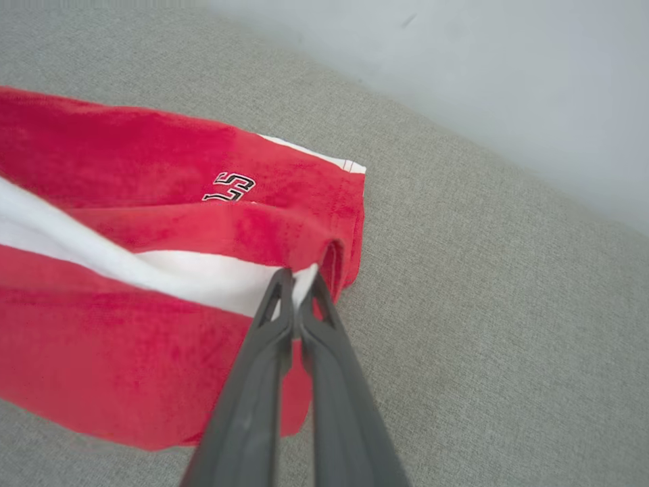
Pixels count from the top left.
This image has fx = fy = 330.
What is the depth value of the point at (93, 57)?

Estimated at 24.1 cm.

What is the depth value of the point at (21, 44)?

Estimated at 23.4 cm.

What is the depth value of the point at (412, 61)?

Estimated at 36.2 cm.

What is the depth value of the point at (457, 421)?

Estimated at 19.3 cm.

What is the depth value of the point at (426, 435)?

Estimated at 18.7 cm.

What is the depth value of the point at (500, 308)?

Estimated at 22.6 cm.

